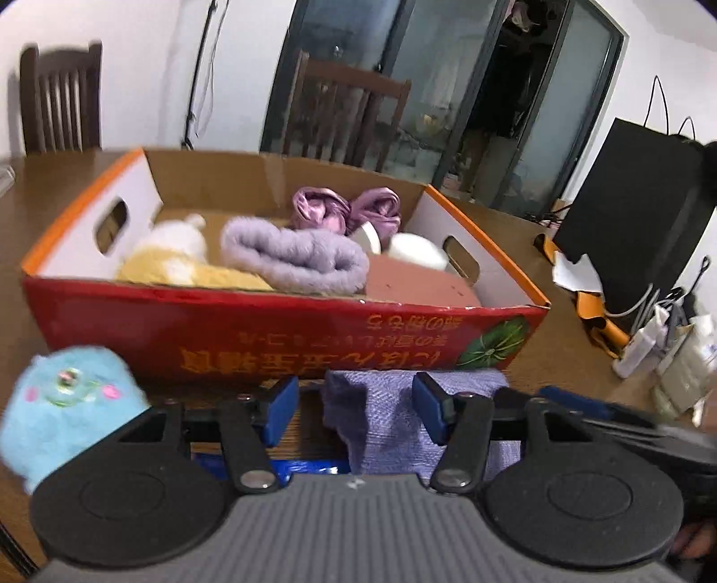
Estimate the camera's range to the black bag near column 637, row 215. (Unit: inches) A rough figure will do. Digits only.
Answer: 16
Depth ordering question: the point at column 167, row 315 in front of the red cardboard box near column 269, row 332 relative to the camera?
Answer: yes
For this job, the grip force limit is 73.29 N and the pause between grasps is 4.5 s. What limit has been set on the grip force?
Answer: 73.29 N
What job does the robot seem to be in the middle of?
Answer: Picking up a purple cloth
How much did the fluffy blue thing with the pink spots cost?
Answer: I can't tell its price from the photo.
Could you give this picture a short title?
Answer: Gripper Reaching for a Purple Cloth
